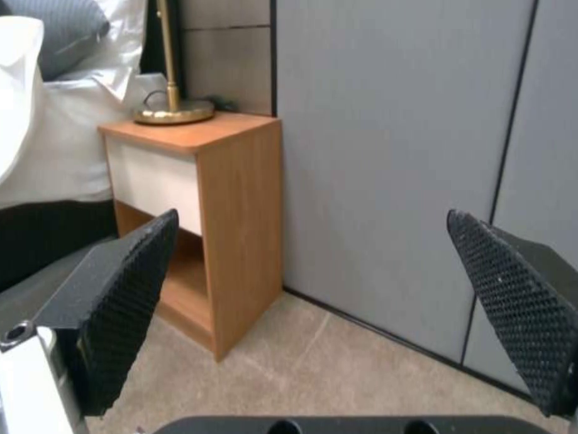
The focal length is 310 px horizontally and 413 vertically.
How far back from the lens is point (x=170, y=224)? Give it in millimeters. Tell me briefly. 112 mm or so.
How far back from the lens is point (x=350, y=124)? Give it in millimeters. Tell me briefly. 765 mm or so.
How far back from the lens is point (x=369, y=231)? Give it in millimeters. Tell me briefly. 811 mm or so.
How far back from the lens is point (x=131, y=32)? Give it in millimeters. Tell me briefly. 900 mm or so.
How far back from the lens is point (x=534, y=19)? Give it in millimeters. Tell me briefly. 531 mm or so.
How far back from the lens is point (x=304, y=339)? Give it in millimeters. Tell me briefly. 871 mm or so.
Point (x=125, y=104) is how far from the camera? Give it in millimeters. Tell me briefly. The camera is 869 mm from point (x=125, y=104).
Please give distance of point (x=125, y=104) from point (x=534, y=19). Give it in millimeters. Tell me briefly. They're about 960 mm apart.
